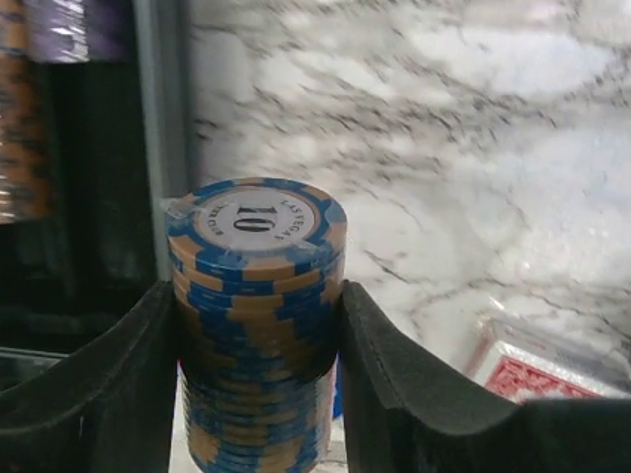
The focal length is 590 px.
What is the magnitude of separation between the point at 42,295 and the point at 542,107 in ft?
0.775

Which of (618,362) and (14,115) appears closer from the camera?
(14,115)

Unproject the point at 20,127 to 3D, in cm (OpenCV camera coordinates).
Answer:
(-12.2, -4.5, 23.2)

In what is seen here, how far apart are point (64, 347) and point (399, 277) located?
5.97 inches

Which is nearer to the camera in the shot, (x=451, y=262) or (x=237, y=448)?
(x=237, y=448)

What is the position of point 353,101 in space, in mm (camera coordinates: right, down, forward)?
(16, -57, 244)

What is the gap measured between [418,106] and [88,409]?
0.199m

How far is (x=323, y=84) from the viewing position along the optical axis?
9.59 inches

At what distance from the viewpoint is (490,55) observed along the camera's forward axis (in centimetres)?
23.0

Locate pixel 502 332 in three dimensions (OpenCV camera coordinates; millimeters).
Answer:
(81, 42, 258)

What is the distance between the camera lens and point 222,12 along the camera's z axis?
24.0 centimetres

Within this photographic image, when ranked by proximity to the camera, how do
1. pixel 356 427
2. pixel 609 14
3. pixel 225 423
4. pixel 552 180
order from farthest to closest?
pixel 552 180, pixel 609 14, pixel 225 423, pixel 356 427

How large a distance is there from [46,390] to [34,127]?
0.622 ft

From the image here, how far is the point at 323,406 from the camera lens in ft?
0.464

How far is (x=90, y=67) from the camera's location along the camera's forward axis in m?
0.239

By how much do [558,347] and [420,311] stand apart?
6.2 centimetres

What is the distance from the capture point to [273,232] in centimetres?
12.2

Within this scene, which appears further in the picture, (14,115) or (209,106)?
(209,106)

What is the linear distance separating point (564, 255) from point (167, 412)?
20.0cm

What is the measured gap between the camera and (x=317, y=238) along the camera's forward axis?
12.1 centimetres

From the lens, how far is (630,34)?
0.719ft

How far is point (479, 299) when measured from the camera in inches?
10.38

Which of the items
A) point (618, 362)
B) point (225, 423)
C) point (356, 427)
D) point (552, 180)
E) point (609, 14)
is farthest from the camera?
point (618, 362)
